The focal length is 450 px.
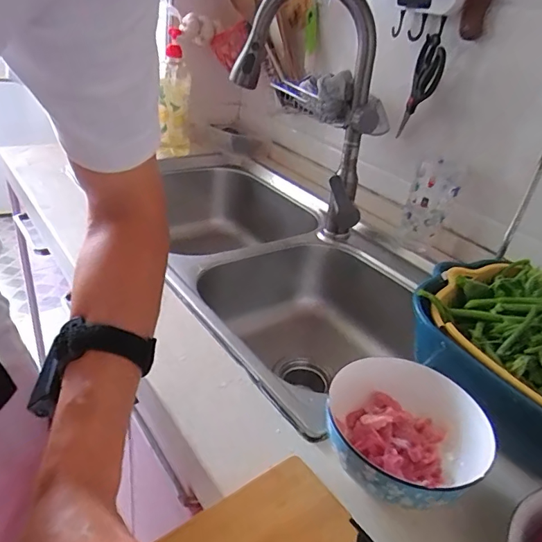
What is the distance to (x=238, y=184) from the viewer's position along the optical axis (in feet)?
3.66

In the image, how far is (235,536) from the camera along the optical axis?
1.054 feet

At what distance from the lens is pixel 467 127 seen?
3.181 ft

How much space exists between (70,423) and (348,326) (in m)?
0.58

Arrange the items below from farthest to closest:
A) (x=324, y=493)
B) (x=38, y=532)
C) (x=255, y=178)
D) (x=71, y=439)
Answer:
(x=255, y=178), (x=324, y=493), (x=71, y=439), (x=38, y=532)

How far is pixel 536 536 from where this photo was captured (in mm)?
332

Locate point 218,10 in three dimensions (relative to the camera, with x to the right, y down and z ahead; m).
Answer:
(-0.120, -0.594, 1.032)

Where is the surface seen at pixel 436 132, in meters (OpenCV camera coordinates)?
(0.289, -0.243, 0.791)

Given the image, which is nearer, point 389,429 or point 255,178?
point 389,429

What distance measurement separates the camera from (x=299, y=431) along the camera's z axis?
1.402ft

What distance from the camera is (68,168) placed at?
3.019 ft

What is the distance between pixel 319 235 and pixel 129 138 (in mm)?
561

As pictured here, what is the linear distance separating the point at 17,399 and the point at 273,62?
0.84 meters

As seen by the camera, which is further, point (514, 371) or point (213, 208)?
point (213, 208)

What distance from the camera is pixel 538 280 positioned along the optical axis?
0.50m

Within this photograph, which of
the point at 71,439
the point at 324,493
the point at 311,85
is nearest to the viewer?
the point at 71,439

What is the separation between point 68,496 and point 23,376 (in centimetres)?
29.5

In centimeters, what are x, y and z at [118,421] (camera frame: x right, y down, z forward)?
(-11.3, 11.2, 33.5)

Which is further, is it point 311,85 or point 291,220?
point 291,220

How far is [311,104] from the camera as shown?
78.0 centimetres

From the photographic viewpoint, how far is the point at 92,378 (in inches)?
13.11

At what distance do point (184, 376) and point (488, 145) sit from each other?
0.78 meters

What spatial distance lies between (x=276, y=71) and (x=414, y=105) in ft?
1.17
